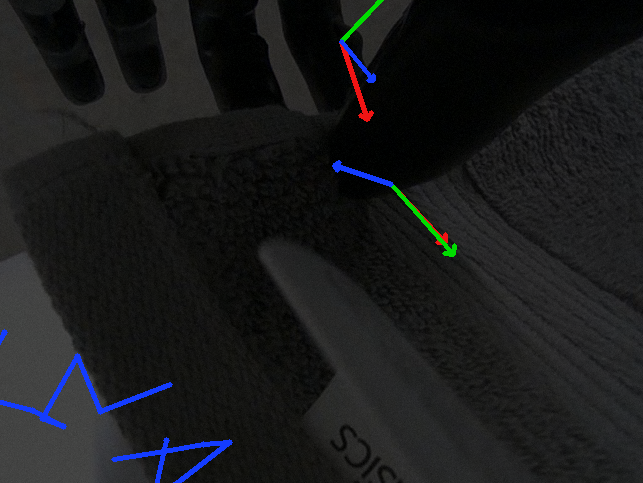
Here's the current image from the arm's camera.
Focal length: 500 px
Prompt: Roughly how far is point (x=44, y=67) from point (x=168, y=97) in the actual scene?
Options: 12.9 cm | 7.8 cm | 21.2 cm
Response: 12.9 cm

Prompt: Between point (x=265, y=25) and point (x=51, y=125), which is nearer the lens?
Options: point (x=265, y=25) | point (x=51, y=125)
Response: point (x=51, y=125)

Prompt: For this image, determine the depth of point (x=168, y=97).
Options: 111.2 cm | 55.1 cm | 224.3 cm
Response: 55.1 cm

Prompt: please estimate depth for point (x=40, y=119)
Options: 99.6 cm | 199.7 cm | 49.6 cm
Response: 49.6 cm

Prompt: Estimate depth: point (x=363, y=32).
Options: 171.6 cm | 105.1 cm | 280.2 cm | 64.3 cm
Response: 64.3 cm

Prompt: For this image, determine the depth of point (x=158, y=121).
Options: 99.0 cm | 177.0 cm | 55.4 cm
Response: 55.4 cm

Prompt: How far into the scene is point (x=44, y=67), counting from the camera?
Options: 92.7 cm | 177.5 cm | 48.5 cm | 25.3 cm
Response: 48.5 cm

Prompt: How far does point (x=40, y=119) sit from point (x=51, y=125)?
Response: 1.1 cm

